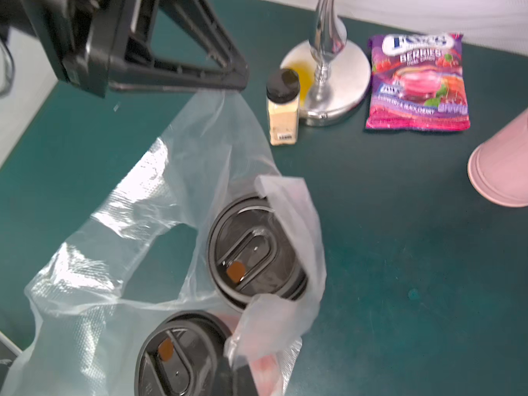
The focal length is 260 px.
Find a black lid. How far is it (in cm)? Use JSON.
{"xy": [283, 83], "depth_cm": 33.3}
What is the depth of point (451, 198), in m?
0.36
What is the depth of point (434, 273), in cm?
33.9
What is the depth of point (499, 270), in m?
0.33
